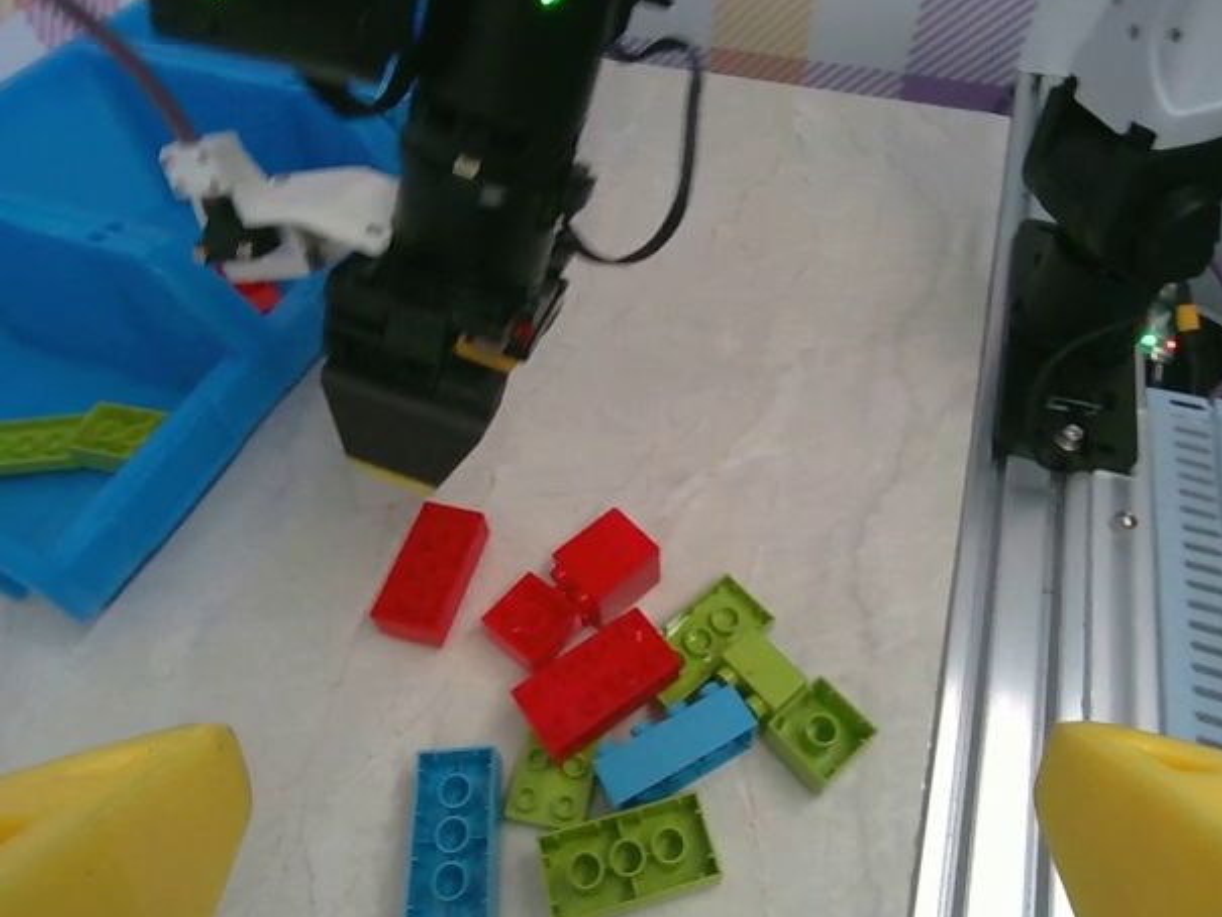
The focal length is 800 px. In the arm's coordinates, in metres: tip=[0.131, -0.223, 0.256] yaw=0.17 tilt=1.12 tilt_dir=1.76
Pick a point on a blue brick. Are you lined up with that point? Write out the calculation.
Blue brick: at (455, 853)
Spot straight below the gripper: below the picture
Gap right in the picture ≈ -0.076 m
Gap up in the picture ≈ 0.038 m
Picture right, in the arm's axes = (cos(yaw), sin(yaw)) = (cos(0.17), sin(0.17)) = (0.986, 0.169)
Picture up, in the arm's axes = (-sin(yaw), cos(yaw)) = (-0.169, 0.986)
Move = gap right × picture right + gap up × picture up = -0.076 × (0.986, 0.169) + 0.038 × (-0.169, 0.986) = (-0.081, 0.025) m
Target = tip + move = (0.131, -0.223) + (-0.081, 0.025) = (0.050, -0.198) m
Length of the move = √((-0.081)² + 0.025²) = 0.085 m
Lined up (within 0.02 m)? 0.085 ≥ 0.02, so no
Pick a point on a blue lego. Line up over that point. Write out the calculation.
Blue lego: at (671, 752)
Spot straight below the gripper: below the picture
Gap right in the picture ≈ 0.005 m
Gap up in the picture ≈ 0.071 m
Picture right, in the arm's axes = (cos(yaw), sin(yaw)) = (cos(0.17), sin(0.17)) = (0.986, 0.169)
Picture up, in the arm's axes = (-sin(yaw), cos(yaw)) = (-0.169, 0.986)
Move = gap right × picture right + gap up × picture up = 0.005 × (0.986, 0.169) + 0.071 × (-0.169, 0.986) = (-0.007, 0.071) m
Target = tip + move = (0.131, -0.223) + (-0.007, 0.071) = (0.124, -0.152) m
Length of the move = √((-0.007)² + 0.071²) = 0.071 m
Lined up already (within 0.02 m)? 0.071 ≥ 0.02, so no
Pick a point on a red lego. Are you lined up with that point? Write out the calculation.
Red lego: at (425, 590)
Spot straight below the gripper: below the picture
Gap right in the picture ≈ -0.103 m
Gap up in the picture ≈ 0.150 m
Picture right, in the arm's axes = (cos(yaw), sin(yaw)) = (cos(0.17), sin(0.17)) = (0.986, 0.169)
Picture up, in the arm's axes = (-sin(yaw), cos(yaw)) = (-0.169, 0.986)
Move = gap right × picture right + gap up × picture up = -0.103 × (0.986, 0.169) + 0.150 × (-0.169, 0.986) = (-0.127, 0.130) m
Target = tip + move = (0.131, -0.223) + (-0.127, 0.130) = (0.004, -0.093) m
Length of the move = √((-0.127)² + 0.130²) = 0.182 m
Lined up (within 0.02 m)? 0.182 ≥ 0.02, so no
